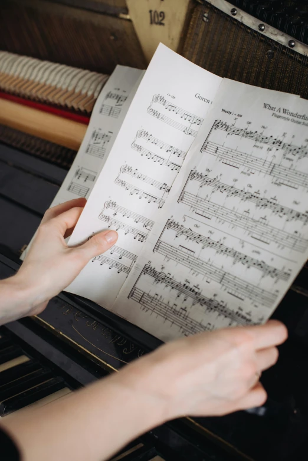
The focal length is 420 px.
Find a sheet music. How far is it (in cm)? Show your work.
Location: (143, 168)
Endpoints: (90, 297), (187, 61)
Size in the image = √((187 - 90)² + (297 - 61)²) = 255 px
Real size ≈ 28.0 cm
Depth = focal length × real size / size in the image = 420 × 28.0 / 255 = 46.1 cm
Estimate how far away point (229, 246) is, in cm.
42.8
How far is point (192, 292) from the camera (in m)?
0.437
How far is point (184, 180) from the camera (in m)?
0.457
